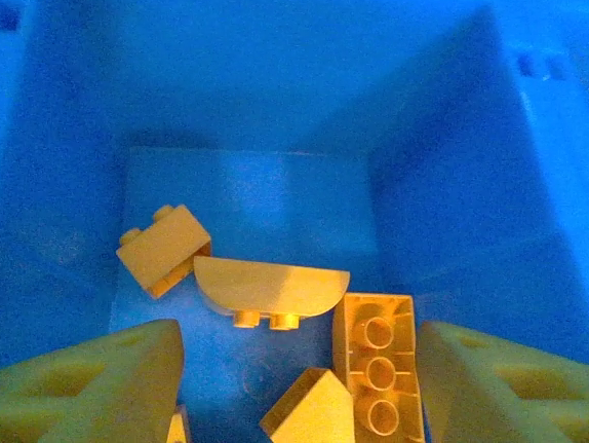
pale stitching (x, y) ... Can't see any pale stitching
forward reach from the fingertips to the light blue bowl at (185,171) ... Not in the image
hand lateral shift for the arched brick at (272,289) ... 1.0 cm left
tool-frame planar TCP move to the upturned brick at (378,376) ... 3.3 cm right, then 6.8 cm down
